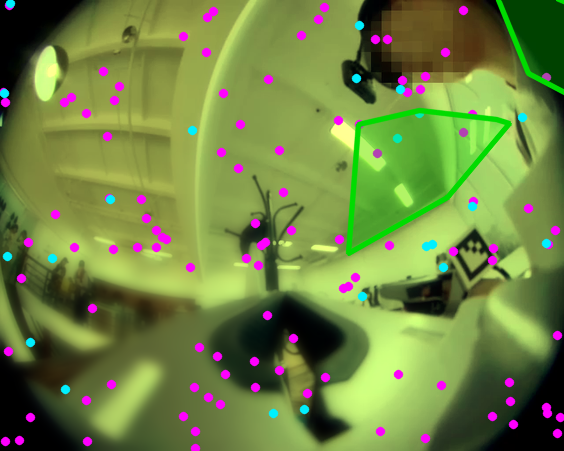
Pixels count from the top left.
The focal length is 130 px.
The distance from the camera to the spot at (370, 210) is 4.16 metres.
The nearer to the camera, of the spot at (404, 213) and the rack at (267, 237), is the rack at (267, 237).
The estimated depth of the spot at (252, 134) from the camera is 2.13 metres.
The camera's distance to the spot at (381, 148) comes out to 2.18 metres.
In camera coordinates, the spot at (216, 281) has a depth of 5.11 metres.
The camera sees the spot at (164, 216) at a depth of 3.22 metres.
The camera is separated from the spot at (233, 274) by 5.62 metres.
